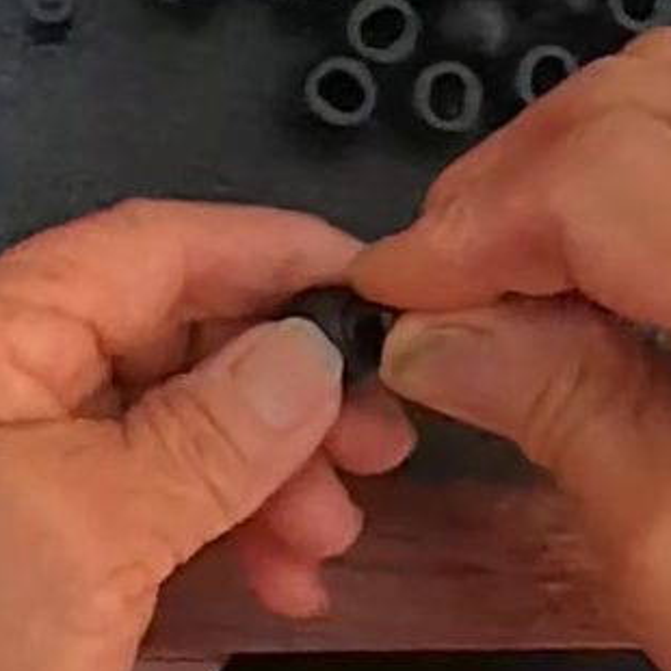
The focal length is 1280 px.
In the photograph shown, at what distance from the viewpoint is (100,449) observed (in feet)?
0.580

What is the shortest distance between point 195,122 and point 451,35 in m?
0.053

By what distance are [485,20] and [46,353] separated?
12.4cm

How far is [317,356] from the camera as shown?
0.197 metres

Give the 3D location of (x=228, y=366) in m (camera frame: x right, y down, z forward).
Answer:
(-0.016, 0.005, 0.196)

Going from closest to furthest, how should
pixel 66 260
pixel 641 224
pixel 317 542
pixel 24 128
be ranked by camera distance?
pixel 641 224, pixel 66 260, pixel 317 542, pixel 24 128

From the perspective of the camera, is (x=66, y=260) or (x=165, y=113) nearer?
(x=66, y=260)

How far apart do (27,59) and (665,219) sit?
0.144 metres

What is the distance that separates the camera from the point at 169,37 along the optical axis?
25.8 centimetres

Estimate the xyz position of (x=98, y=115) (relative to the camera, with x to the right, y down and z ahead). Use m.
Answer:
(-0.047, -0.044, 0.255)

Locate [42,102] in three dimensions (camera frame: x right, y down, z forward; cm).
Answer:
(-5.8, -4.6, 25.1)

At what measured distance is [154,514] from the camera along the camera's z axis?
178 millimetres

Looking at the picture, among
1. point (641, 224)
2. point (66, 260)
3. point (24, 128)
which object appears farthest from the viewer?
point (24, 128)

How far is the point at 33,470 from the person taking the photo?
0.548 feet

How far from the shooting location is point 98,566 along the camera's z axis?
0.543ft

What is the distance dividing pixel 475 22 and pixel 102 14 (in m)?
0.073

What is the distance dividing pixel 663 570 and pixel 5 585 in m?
0.084

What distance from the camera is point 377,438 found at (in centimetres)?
21.4

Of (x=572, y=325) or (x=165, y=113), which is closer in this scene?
(x=572, y=325)

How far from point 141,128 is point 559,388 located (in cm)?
11.3

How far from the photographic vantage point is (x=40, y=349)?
0.173m

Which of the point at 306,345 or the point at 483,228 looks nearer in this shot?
the point at 483,228

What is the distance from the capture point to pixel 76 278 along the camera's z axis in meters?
0.178
